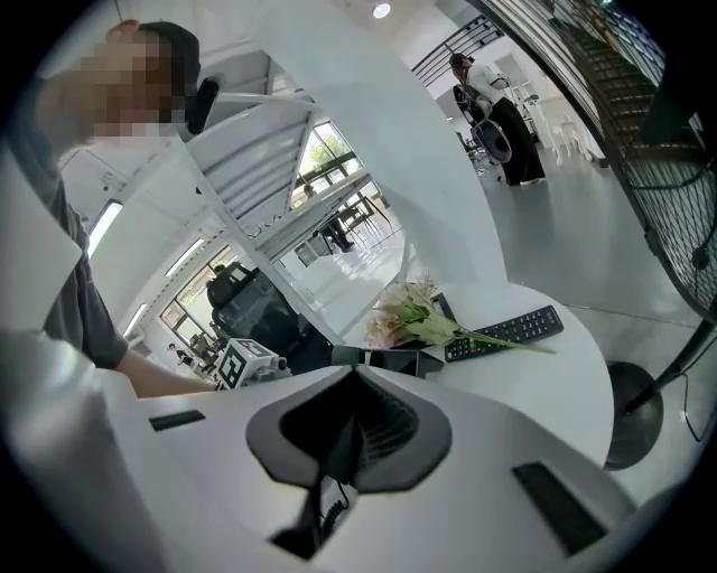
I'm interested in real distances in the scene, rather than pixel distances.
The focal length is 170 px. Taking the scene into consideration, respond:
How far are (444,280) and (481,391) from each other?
0.505 m

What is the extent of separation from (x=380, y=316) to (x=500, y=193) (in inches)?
113.58

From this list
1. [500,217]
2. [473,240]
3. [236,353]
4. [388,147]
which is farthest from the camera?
[500,217]

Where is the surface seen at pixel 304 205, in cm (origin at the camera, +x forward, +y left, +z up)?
(48.6, 17.4, 24.4)

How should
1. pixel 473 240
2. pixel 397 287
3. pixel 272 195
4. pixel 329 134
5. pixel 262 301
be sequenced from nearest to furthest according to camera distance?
pixel 397 287 → pixel 473 240 → pixel 262 301 → pixel 272 195 → pixel 329 134

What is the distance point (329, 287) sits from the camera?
106.6cm

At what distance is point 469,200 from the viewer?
0.442 meters

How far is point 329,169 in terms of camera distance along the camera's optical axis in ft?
14.446

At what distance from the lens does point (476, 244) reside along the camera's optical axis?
19.24 inches

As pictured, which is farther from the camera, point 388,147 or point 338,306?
point 338,306

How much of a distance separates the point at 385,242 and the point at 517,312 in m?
2.480

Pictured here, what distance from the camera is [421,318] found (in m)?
0.276

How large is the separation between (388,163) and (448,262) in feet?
1.231

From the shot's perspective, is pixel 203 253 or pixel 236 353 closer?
pixel 236 353

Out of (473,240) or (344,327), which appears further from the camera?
(344,327)

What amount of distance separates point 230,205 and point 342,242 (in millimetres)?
2798

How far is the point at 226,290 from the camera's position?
0.906 meters

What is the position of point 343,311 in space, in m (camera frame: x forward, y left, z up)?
(0.710, 0.071, -0.120)

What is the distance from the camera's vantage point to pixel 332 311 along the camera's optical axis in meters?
0.767

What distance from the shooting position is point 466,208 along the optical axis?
1.450 feet

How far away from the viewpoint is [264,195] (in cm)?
111.1

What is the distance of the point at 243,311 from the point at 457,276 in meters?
1.177

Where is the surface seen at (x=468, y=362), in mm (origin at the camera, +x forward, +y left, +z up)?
(208, -158, -114)
